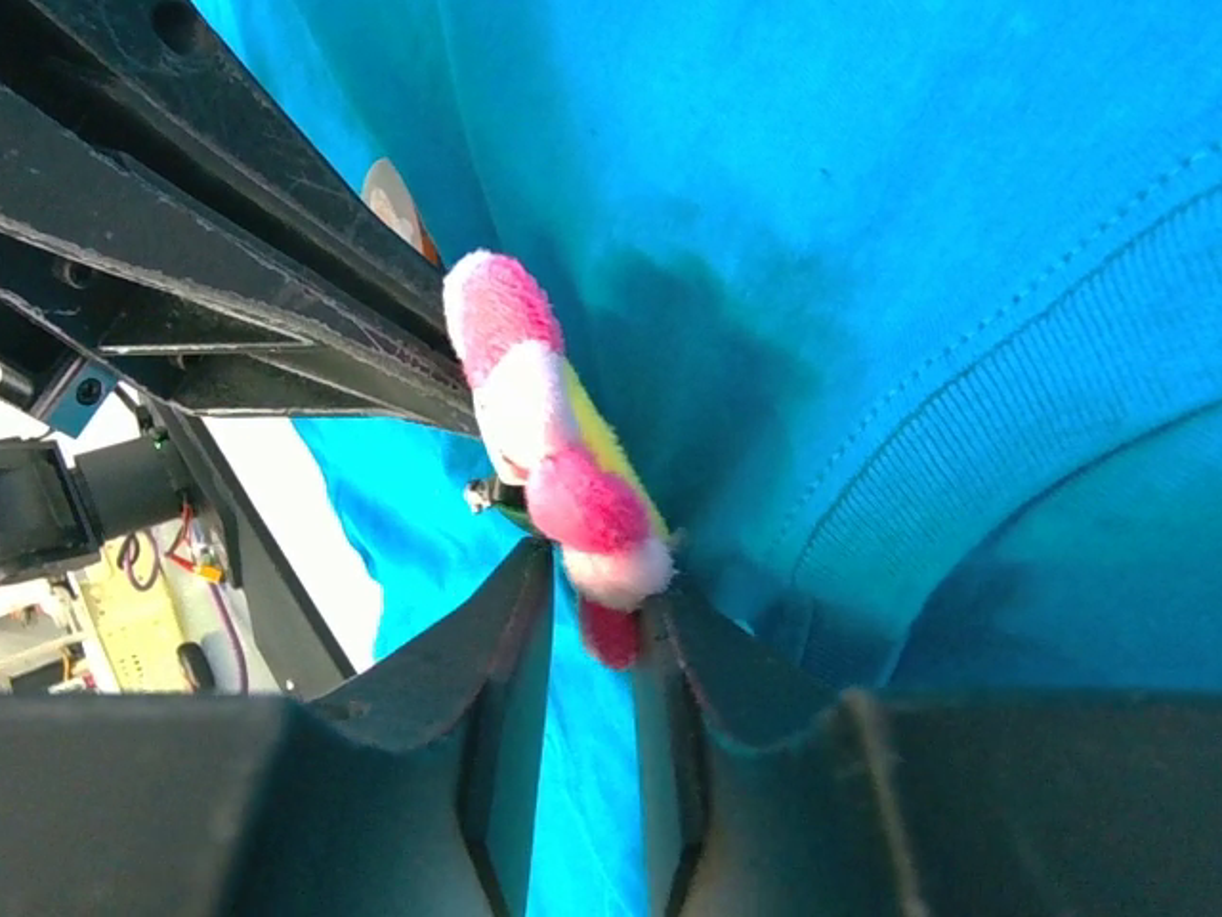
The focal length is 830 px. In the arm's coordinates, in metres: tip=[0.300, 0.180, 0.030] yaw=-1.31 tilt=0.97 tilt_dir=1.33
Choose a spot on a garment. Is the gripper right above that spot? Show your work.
Garment: pixel (970, 256)
Going straight down, the gripper lands at: (638, 536)
Gap right in the image ≈ 0.054 m
Gap up in the image ≈ 0.062 m
Image right, in the arm's axes = (cos(yaw), sin(yaw)) = (cos(-1.31), sin(-1.31)) = (0.258, -0.966)
Image up, in the arm's axes = (-sin(yaw), cos(yaw)) = (0.966, 0.258)
Move = gap right · image right + gap up · image up = 0.054 · (0.258, -0.966) + 0.062 · (0.966, 0.258) = (0.074, -0.036) m
Goal = tip + move = (0.300, 0.180) + (0.074, -0.036) = (0.374, 0.144) m
Distance to move = √(0.074² + (-0.036)²) = 0.082 m
Lined up (within 0.02 m)? 0.082 ≥ 0.02, so no
